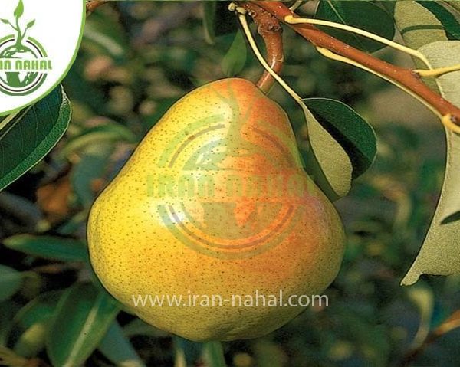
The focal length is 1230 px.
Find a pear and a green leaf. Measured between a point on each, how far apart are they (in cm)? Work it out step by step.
Pear: pixel (216, 221), depth ≈ 39.1 cm
Green leaf: pixel (329, 157), depth ≈ 40.5 cm
Gap across the image ≈ 4.2 cm
Depth gap = 40.5 − 39.1 = 1.4 cm
Total distance = √(gap across the image² + depth gap²) = √(4.2² + 1.4²) = 4.4 cm
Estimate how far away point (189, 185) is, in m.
0.397
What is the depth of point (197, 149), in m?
0.402
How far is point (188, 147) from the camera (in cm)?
40.4
